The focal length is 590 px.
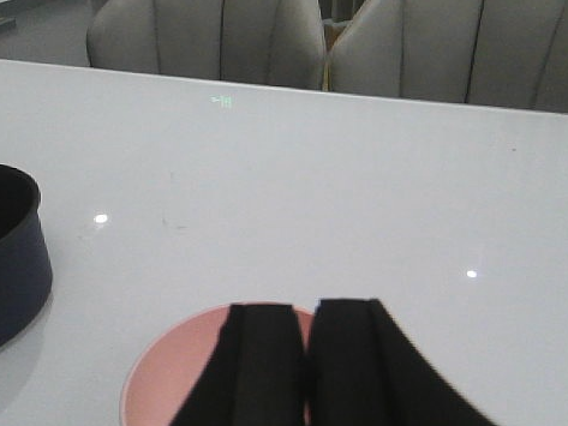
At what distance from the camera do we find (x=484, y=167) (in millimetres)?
661

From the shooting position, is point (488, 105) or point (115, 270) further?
point (488, 105)

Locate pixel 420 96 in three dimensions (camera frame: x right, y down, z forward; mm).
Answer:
(256, -217, 1092)

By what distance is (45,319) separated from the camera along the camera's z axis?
1.510 feet

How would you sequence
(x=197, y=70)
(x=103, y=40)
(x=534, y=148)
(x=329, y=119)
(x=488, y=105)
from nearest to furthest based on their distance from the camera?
(x=534, y=148), (x=329, y=119), (x=488, y=105), (x=103, y=40), (x=197, y=70)

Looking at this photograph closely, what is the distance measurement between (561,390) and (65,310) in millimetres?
362

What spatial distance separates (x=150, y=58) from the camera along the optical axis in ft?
3.914

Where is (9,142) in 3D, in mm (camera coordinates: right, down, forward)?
(-342, -89, 742)

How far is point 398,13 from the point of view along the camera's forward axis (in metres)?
1.049

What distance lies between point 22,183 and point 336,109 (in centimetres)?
45.2

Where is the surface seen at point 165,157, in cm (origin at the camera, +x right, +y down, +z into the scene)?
(-14.0, -6.5, 69.8)

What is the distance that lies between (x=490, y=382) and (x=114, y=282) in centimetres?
30.0

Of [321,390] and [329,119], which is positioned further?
[329,119]

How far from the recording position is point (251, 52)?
116.1cm

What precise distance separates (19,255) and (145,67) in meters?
0.845

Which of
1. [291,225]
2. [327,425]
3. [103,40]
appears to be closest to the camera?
[327,425]

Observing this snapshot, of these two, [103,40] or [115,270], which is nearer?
[115,270]

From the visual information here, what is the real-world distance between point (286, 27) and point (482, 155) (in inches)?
21.09

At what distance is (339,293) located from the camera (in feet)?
1.585

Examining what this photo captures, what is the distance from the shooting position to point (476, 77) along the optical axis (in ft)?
3.495

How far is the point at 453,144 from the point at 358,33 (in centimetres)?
40.6

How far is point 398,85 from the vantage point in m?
1.084

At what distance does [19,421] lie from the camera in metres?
0.382
